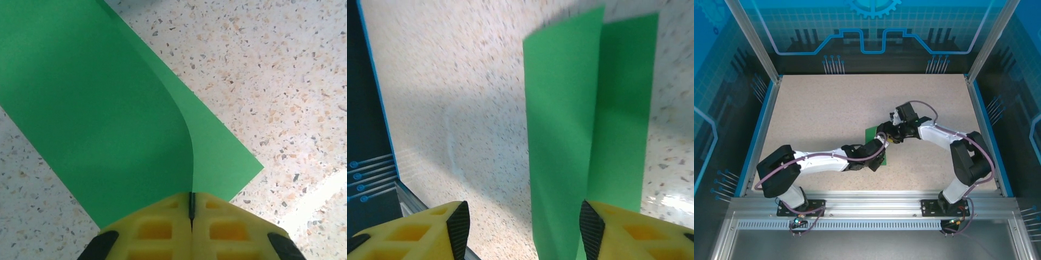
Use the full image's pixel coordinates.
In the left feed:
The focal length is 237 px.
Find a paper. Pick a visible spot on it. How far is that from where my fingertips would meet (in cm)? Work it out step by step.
Where the fingertips would meet: at (192, 206), depth ≈ 9.3 cm
Paper: at (98, 102), depth ≈ 15.1 cm
Ahead = object depth − fingertip depth = 15.1 − 9.3 = 5.8 cm
Right of the fingertips ≈ -5.9 cm
Down from the fingertips ≈ -4.5 cm
Straight-line distance = √(ahead² + right² + down²) = √(5.8² + (-5.9)² + (-4.5)²) = 9.4 cm
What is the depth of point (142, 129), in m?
0.149
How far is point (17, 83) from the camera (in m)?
0.153
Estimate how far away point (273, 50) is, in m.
0.158
